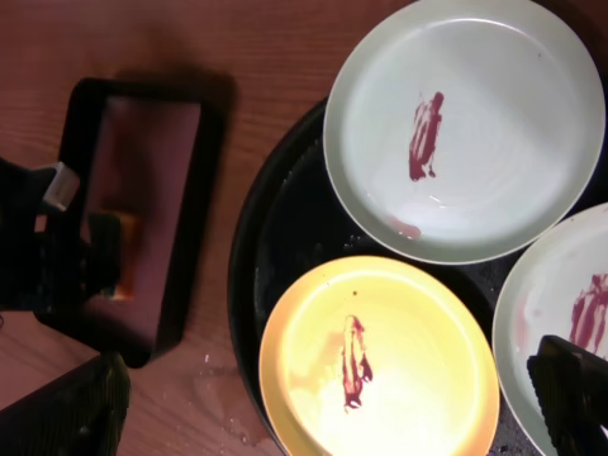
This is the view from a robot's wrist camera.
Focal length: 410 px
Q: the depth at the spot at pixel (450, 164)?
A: 29.4 cm
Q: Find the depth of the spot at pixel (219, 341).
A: 39.6 cm
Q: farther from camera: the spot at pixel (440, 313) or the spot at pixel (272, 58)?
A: the spot at pixel (272, 58)
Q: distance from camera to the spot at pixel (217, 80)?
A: 41.3 cm
